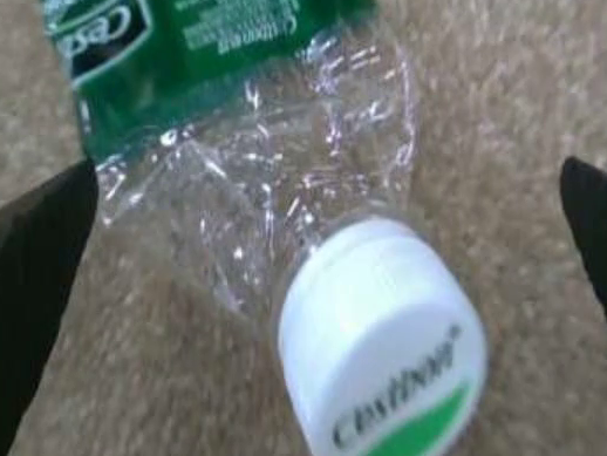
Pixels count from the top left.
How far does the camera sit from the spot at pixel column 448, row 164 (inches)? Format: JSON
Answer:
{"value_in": 8.9}
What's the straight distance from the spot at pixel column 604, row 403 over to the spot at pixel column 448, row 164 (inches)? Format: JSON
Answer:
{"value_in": 3.2}
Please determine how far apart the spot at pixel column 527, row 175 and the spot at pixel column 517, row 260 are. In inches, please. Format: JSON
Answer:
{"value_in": 1.1}
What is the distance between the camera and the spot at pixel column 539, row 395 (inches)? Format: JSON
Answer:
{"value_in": 7.9}
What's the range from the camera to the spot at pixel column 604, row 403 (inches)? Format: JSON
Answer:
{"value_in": 7.8}
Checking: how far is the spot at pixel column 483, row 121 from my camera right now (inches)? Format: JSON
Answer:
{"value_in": 9.1}
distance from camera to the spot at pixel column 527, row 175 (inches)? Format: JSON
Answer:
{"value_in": 8.8}
